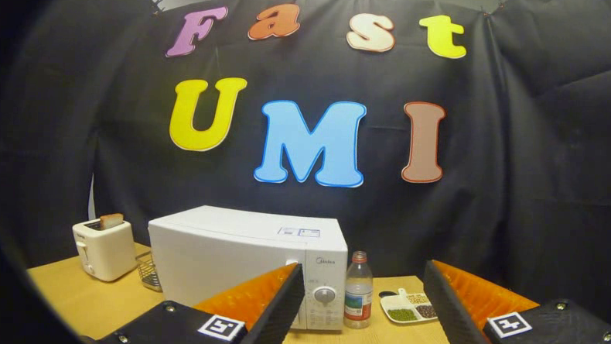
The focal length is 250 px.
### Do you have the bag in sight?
no

### Locate the white microwave and estimate the distance from the camera (inches).
(235, 259), 16 in

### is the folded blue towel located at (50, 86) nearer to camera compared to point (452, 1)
no folded blue towel visible

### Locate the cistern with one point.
no cistern in this image

